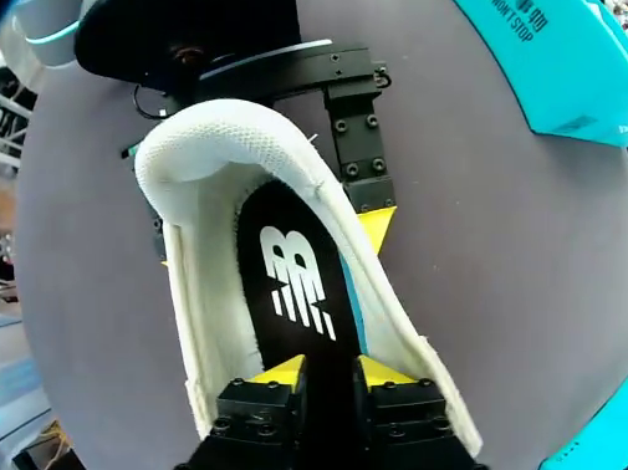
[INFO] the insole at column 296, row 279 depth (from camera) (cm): 12.8
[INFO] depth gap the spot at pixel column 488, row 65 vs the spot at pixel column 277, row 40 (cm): 8.9
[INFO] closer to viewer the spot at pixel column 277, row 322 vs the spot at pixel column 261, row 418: spot at pixel column 261, row 418
